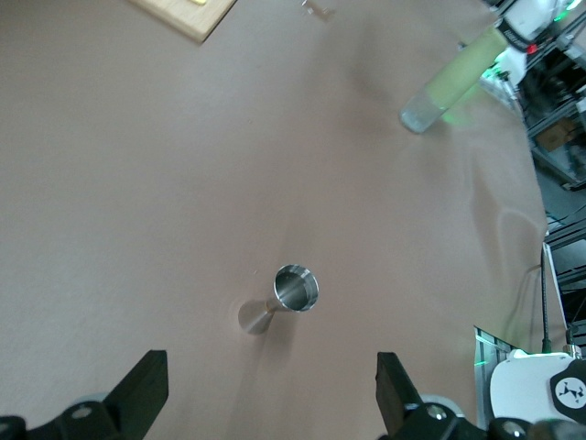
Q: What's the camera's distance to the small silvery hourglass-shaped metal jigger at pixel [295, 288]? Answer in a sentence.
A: Along the camera's viewing axis, the small silvery hourglass-shaped metal jigger at pixel [295, 288] is 366 mm out.
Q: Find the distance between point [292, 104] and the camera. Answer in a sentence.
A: The camera's distance to point [292, 104] comes out to 641 mm.
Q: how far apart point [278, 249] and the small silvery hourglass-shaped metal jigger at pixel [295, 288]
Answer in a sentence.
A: A string stretched from point [278, 249] to the small silvery hourglass-shaped metal jigger at pixel [295, 288] would measure 128 mm.
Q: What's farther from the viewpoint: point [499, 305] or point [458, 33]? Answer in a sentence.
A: In this photo, of point [499, 305] and point [458, 33], the more distant one is point [458, 33].
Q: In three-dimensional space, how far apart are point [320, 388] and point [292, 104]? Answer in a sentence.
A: The distance separating point [320, 388] and point [292, 104] is roughly 467 mm.
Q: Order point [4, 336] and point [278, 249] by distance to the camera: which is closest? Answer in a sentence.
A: Of the two, point [4, 336] and point [278, 249], the one nearest the camera is point [4, 336].
